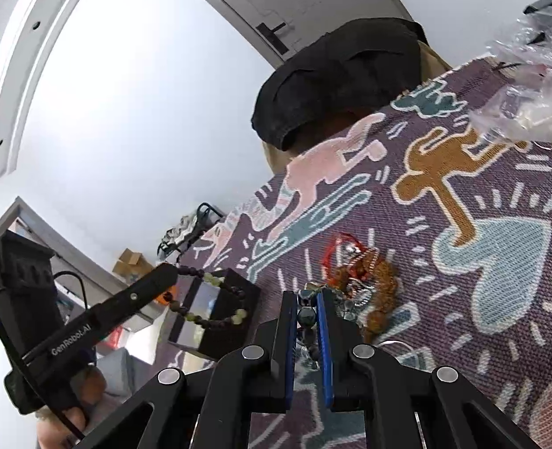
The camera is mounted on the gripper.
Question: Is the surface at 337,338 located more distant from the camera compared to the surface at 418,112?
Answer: No

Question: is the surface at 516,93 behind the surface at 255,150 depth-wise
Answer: No

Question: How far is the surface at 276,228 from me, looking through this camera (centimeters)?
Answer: 44.7 cm

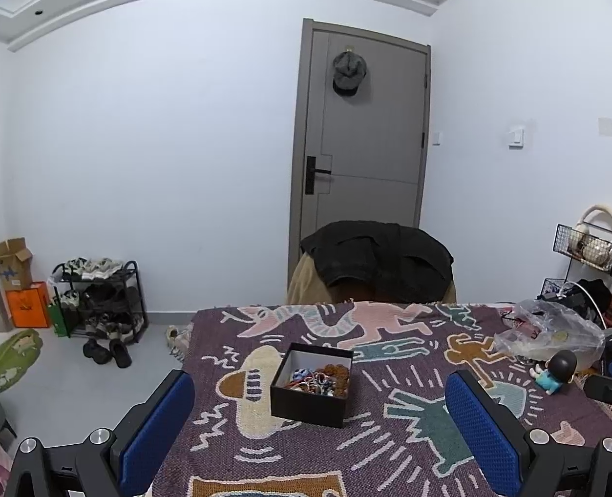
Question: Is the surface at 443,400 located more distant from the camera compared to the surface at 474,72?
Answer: No

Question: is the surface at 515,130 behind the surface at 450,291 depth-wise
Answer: Yes

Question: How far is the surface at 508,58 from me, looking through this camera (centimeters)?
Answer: 97.8 cm

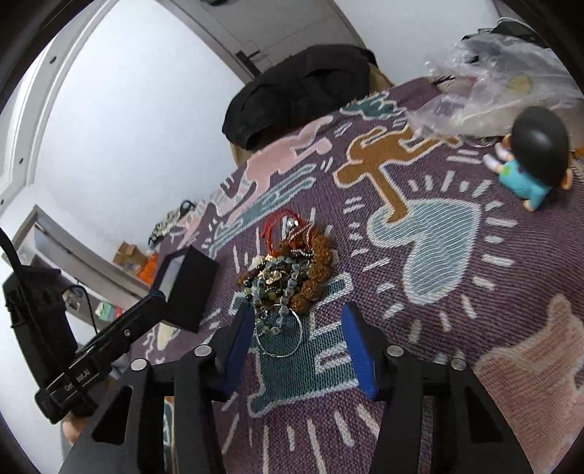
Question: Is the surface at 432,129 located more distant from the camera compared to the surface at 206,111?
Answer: No

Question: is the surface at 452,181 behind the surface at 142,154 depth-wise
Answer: No

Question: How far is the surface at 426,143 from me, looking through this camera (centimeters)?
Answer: 22.2 cm

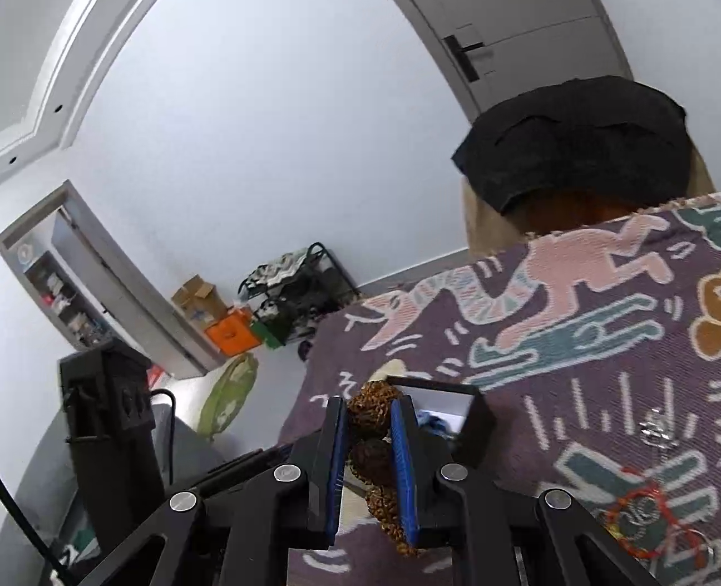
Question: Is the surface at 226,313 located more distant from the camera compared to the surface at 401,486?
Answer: Yes

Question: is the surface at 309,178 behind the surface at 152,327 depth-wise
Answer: No

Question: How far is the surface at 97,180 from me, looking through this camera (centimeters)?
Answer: 194.2 cm

